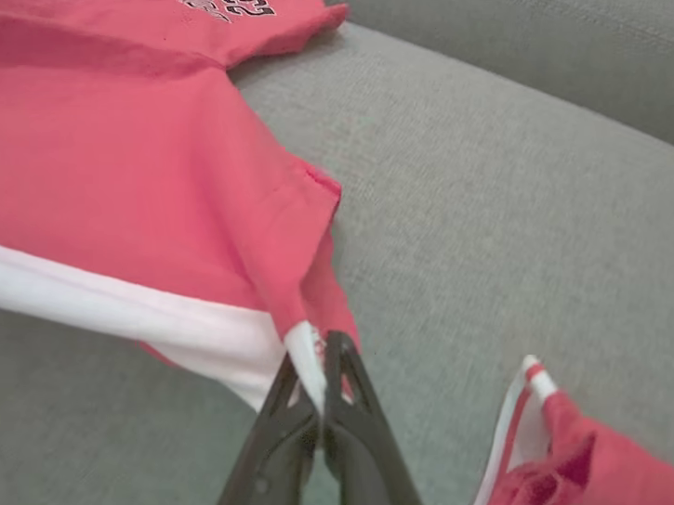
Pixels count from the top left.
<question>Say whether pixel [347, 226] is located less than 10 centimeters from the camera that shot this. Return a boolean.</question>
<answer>False</answer>
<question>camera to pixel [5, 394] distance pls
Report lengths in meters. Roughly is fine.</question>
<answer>0.18 meters</answer>
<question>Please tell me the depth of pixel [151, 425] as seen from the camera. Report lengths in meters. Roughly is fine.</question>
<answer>0.18 meters</answer>
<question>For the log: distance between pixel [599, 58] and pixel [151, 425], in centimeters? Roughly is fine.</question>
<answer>44 centimeters</answer>
